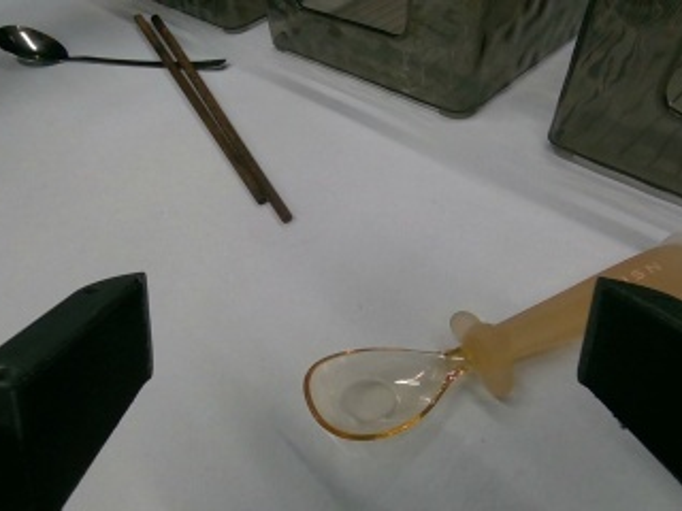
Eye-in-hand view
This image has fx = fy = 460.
[request] Give the depth of the surface at 126,231 relative to the camera.
[reply] ~7.7 in
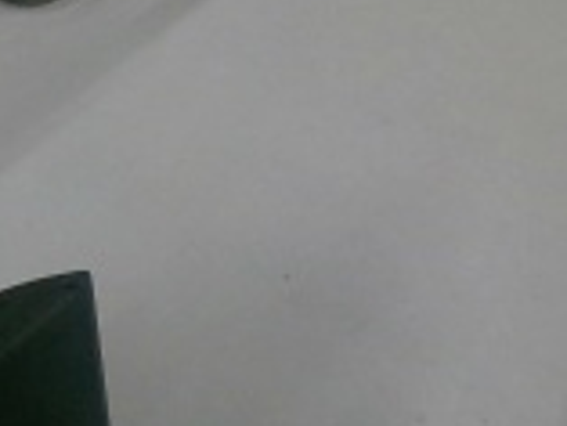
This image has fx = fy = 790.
[request] Give the depth of the surface at 464,388 relative to the camera.
[reply] ~5.7 in
